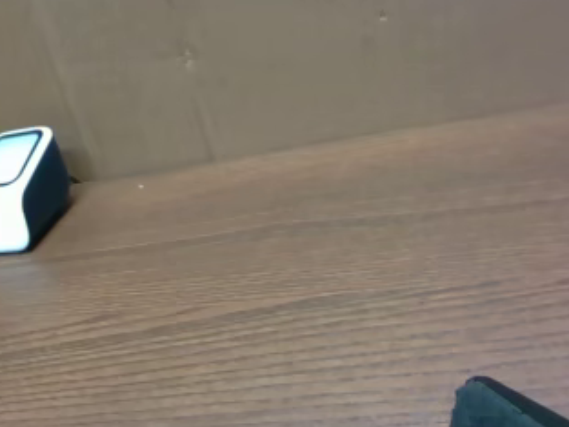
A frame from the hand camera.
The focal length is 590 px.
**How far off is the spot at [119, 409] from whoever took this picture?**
349 mm

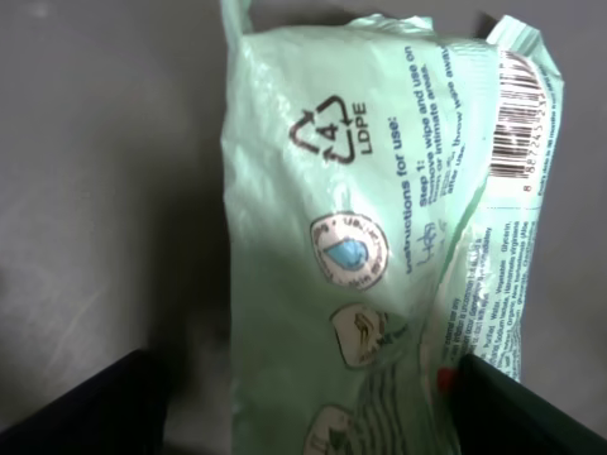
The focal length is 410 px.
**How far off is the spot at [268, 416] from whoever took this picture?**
79 mm

